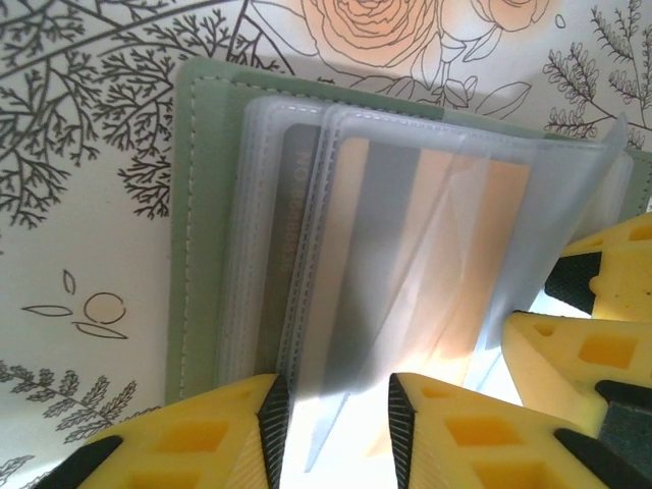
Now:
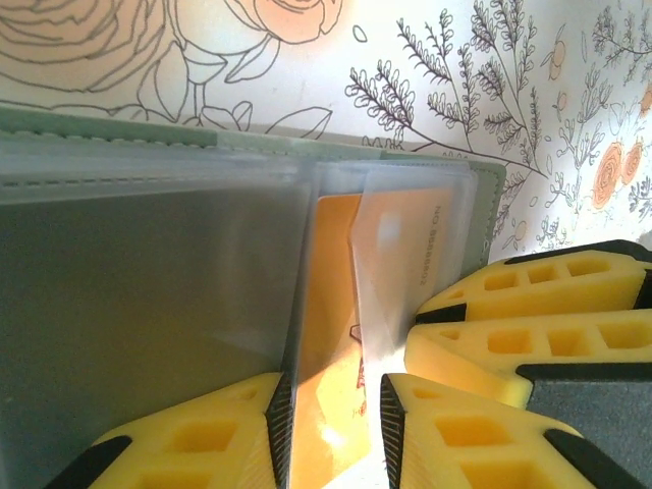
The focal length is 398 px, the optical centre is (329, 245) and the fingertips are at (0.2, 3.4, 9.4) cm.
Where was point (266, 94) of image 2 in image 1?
[487, 70]
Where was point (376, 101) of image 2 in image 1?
[566, 78]
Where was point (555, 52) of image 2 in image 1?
out of view
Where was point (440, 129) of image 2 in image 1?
[618, 105]
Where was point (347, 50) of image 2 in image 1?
[549, 35]
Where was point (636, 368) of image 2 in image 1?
out of view
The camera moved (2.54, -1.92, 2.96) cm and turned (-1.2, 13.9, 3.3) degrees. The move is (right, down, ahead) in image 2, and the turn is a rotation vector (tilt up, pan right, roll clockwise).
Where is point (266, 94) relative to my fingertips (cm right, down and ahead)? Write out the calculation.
Same point in image 1: (487, 70)
Lens distortion: small
Corrected for the turn = (487, 70) rotated by (1.2, -13.9, -3.3) degrees = (374, 65)
Shift in x = 374 - 266 = 108 px
Pixels from centre = 374 - 329 = 45 px
Depth = (focal length * move right - pixels from centre * move ahead) / shift = (398 * 2.54 - 45 * 2.96) / 108 = (1010.92 - 133.2) / 108 = 877.72 / 108 = 8.1 cm
Right of the camera = (x - centre x) * depth / focal length = (266 - 329) * 8.1 / 398 = -1.3 cm
Down from the camera = (y - centre y) * depth / focal length = (94 - 245) * 8.1 / 398 = -3.1 cm
From the fingertips = (right, down, depth) - fingertips = (-1.3, -3.1, 8.1) - (0.2, 3.4, 9.4) = (-1.5, -6.5, -1.3) cm
Between the fingers? no
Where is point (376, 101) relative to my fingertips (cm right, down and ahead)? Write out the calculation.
Same point in image 1: (566, 78)
Lens distortion: small
Corrected for the turn = (566, 78) rotated by (1.2, -13.9, -3.3) degrees = (442, 76)
Shift in x = 442 - 376 = 66 px
Pixels from centre = 442 - 329 = 113 px
Depth = (focal length * move right - pixels from centre * move ahead) / shift = (398 * 2.54 - 113 * 2.96) / 66 = (1010.92 - 334.48) / 66 = 676.44 / 66 = 10.2 cm
Right of the camera = (x - centre x) * depth / focal length = (376 - 329) * 10.2 / 398 = 1.2 cm
Down from the camera = (y - centre y) * depth / focal length = (101 - 245) * 10.2 / 398 = -3.7 cm
From the fingertips = (right, down, depth) - fingertips = (1.2, -3.7, 10.2) - (0.2, 3.4, 9.4) = (1.0, -7.1, 0.8) cm
Between the fingers? no
